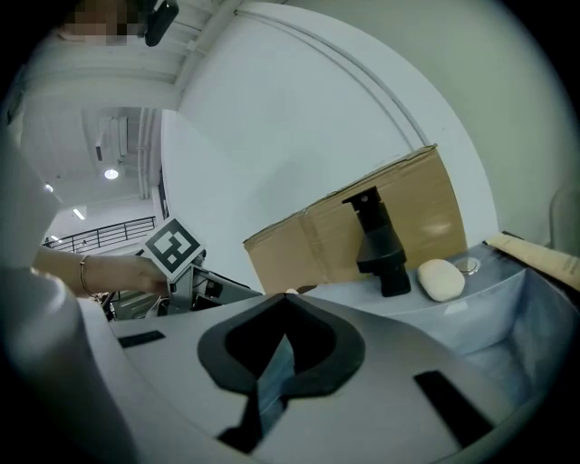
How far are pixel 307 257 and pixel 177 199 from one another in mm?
1584

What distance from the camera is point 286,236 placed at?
0.380 m

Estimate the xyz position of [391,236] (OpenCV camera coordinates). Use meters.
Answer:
(0.105, 0.008, 0.121)

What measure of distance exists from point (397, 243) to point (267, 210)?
0.390 metres

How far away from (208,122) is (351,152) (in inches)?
31.84

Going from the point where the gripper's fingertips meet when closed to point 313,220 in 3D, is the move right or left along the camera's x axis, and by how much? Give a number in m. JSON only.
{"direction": "right", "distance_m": 0.063}

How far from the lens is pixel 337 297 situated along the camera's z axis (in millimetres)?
250

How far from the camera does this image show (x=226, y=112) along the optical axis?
49.2 centimetres

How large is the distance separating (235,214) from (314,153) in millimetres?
407

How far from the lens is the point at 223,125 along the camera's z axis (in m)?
0.517

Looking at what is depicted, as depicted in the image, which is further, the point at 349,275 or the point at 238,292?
the point at 349,275

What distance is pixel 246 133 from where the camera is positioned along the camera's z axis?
440 millimetres

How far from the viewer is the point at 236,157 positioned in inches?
19.44

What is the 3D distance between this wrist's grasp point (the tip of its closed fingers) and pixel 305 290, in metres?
0.264

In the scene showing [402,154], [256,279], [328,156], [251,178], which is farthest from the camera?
[256,279]

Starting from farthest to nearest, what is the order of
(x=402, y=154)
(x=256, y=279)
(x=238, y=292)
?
1. (x=256, y=279)
2. (x=402, y=154)
3. (x=238, y=292)

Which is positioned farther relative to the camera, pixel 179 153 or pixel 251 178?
pixel 179 153

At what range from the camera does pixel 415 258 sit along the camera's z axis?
202mm

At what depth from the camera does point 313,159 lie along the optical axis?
323 millimetres

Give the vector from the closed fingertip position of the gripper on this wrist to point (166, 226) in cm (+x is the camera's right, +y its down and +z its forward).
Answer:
(-14.7, -5.7, 3.1)

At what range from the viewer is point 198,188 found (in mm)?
773

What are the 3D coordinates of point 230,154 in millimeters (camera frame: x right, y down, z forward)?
(-251, -321, 515)

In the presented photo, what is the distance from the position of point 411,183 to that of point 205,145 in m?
0.933

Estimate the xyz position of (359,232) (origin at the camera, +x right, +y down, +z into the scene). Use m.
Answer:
(0.142, 0.006, 0.261)

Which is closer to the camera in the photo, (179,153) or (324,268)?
(324,268)

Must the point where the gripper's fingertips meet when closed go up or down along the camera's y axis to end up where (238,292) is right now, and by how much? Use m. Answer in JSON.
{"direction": "down", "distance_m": 0.037}

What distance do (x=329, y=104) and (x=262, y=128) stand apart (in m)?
0.234
